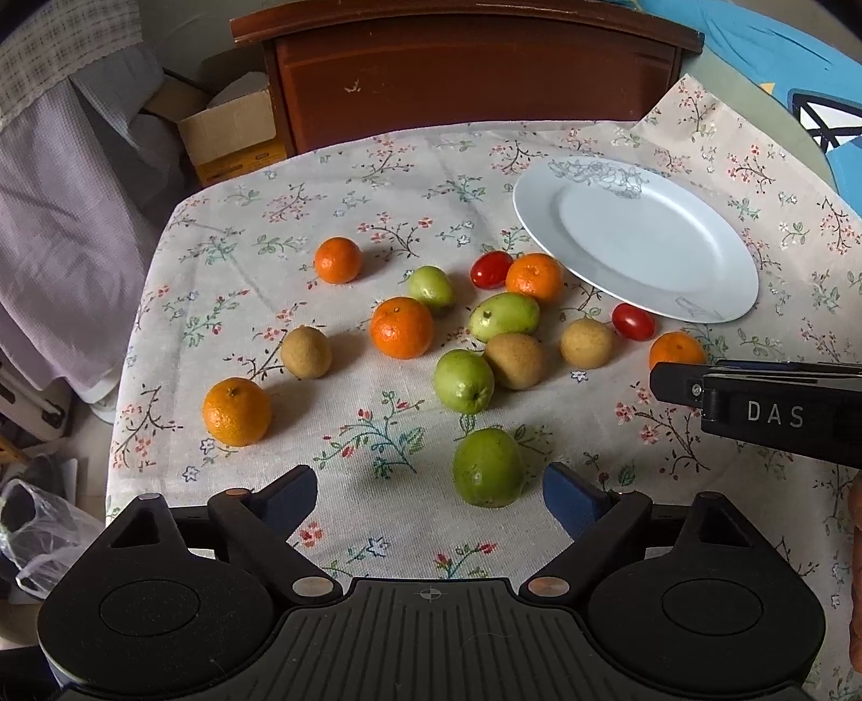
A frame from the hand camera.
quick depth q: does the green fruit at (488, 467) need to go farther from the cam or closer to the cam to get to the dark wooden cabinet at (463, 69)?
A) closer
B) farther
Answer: B
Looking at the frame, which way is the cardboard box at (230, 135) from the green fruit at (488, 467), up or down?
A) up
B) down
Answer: A
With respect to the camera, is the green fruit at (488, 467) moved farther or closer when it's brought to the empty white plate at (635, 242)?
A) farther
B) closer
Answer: A
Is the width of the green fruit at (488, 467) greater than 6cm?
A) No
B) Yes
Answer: A
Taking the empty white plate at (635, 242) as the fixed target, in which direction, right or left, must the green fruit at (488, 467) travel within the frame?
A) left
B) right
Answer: B
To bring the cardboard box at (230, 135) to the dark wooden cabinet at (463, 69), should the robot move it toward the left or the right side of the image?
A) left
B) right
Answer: B
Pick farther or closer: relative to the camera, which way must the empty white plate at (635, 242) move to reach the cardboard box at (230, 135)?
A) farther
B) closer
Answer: A
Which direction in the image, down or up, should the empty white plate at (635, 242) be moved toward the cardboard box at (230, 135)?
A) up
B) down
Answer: A
